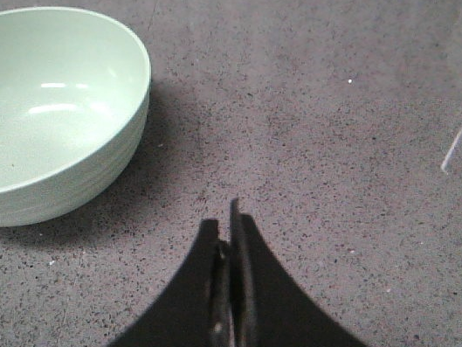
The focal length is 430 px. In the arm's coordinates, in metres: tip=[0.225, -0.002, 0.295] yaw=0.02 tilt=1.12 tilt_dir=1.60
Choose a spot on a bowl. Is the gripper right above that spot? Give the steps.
Bowl: pixel (46, 84)
Spot straight below the gripper: below the picture
Offset right in the picture ≈ -0.167 m
Offset up in the picture ≈ 0.251 m
Picture right, in the arm's axes = (cos(yaw), sin(yaw)) = (cos(0.02), sin(0.02)) = (1.000, 0.020)
Picture up, in the arm's axes = (-sin(yaw), cos(yaw)) = (-0.020, 1.000)
Move = offset right · picture right + offset up · picture up = -0.167 · (1.000, 0.020) + 0.251 · (-0.020, 1.000) = (-0.172, 0.248) m
Goal = tip + move = (0.225, -0.002) + (-0.172, 0.248) = (0.053, 0.246) m
Length of the move = √((-0.172)² + 0.248²) = 0.302 m
Lined up (within 0.02 m)? 0.302 ≥ 0.02, so no
